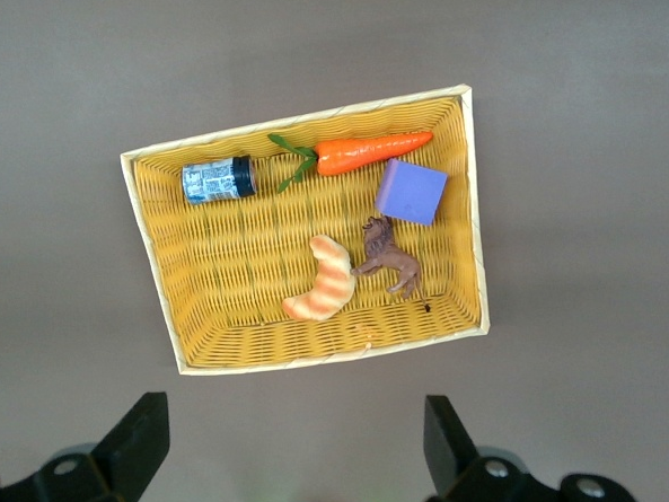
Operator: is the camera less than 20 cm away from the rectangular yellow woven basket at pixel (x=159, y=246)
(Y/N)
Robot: N
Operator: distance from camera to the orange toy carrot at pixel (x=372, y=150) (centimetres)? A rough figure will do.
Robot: About 51 cm
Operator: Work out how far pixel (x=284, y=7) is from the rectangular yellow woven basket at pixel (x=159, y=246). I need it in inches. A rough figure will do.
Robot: About 12 in
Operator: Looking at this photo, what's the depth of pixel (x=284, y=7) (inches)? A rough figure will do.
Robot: About 20 in
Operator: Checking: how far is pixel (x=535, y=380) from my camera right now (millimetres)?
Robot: About 617 mm
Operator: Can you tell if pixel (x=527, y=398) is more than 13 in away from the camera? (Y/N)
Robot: Y
